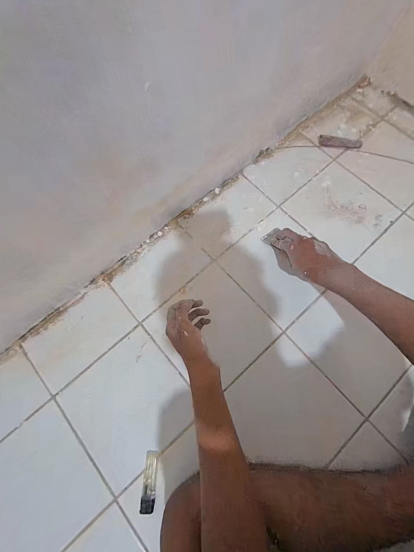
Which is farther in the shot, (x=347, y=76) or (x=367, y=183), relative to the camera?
(x=347, y=76)

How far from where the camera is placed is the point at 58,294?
0.465 metres

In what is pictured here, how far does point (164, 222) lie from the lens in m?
0.533

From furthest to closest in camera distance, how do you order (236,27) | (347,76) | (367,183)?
(347,76), (367,183), (236,27)

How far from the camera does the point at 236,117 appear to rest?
1.753 feet

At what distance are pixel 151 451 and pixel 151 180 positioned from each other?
51.5 cm

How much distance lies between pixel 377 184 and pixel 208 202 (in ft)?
1.328

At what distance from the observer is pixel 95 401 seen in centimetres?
43.2

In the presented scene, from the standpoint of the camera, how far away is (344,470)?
1.293 feet

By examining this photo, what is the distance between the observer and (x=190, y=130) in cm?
51.2

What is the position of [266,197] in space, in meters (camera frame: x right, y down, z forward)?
(0.139, -0.184, 0.557)

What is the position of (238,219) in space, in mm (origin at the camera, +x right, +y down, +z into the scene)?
(71, -128, 536)

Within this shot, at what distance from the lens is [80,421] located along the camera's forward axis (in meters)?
0.422

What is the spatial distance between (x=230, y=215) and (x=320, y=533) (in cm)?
56.1

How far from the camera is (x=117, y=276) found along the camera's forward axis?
502mm

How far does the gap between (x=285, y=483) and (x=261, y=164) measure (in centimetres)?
63.7

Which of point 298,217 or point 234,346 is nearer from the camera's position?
point 234,346

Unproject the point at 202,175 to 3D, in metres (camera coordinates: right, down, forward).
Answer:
(-0.010, -0.232, 0.547)

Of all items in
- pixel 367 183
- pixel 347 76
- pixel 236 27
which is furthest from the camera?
pixel 347 76

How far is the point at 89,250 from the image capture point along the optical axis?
0.419 meters

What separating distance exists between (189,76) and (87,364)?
603 mm

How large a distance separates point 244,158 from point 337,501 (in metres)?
0.681
